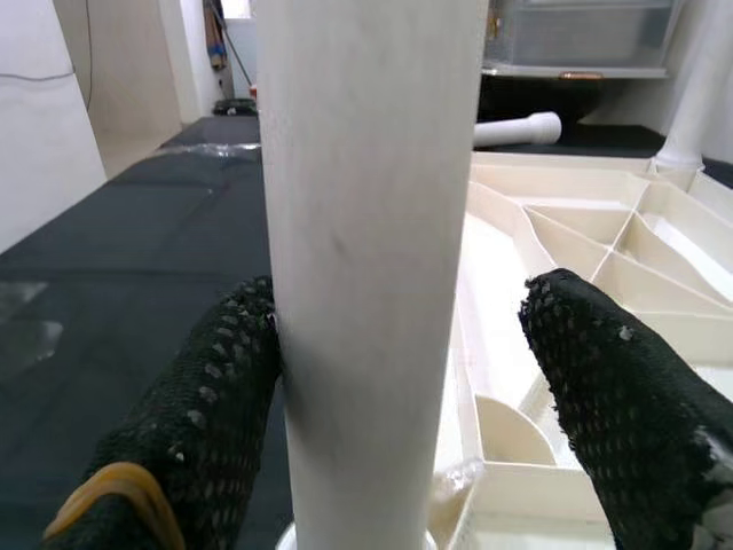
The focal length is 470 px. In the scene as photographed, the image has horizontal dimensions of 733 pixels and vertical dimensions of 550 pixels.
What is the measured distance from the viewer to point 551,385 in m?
0.09

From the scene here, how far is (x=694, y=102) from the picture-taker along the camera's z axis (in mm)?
502

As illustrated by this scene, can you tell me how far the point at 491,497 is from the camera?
18.1cm

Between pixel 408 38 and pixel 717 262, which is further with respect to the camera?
pixel 717 262

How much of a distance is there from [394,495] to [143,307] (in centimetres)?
29.8

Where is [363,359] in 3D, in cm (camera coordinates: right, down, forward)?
(-0.1, 1.5, 7.8)

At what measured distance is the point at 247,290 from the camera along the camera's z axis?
8.9 cm

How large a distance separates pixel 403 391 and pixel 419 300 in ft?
0.06

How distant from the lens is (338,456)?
0.288 feet

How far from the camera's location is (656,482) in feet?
0.20

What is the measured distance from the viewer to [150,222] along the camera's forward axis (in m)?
0.46

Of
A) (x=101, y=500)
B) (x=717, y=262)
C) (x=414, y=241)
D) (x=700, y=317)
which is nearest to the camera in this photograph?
(x=101, y=500)

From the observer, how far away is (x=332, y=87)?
0.06 m

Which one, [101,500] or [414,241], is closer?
[101,500]

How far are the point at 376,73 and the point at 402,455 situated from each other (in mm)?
69

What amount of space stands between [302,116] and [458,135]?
2.3 cm

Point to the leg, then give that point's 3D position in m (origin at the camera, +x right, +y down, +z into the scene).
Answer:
(367, 264), at (0.000, -0.001, 0.070)

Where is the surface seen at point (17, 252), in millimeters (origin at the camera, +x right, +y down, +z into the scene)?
(-316, -17, 404)
